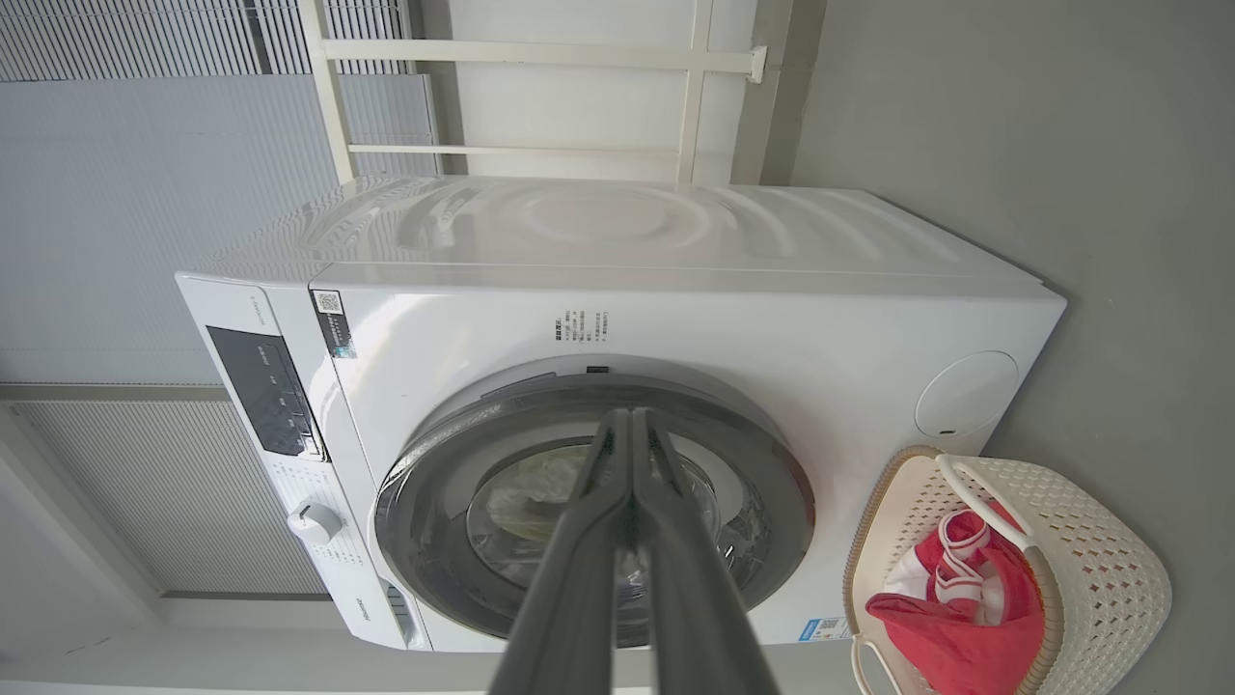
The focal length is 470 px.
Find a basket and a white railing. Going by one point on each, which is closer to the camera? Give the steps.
Basket: pixel (1104, 585), depth ≈ 31.6 cm
White railing: pixel (692, 59), depth ≈ 93.6 cm
Comparison: 31.6 < 93.6
Answer: basket
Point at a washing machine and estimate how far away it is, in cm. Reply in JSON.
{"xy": [452, 312], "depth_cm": 38.6}
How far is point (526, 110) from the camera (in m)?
1.020
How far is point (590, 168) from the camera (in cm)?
108.0
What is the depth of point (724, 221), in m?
0.557
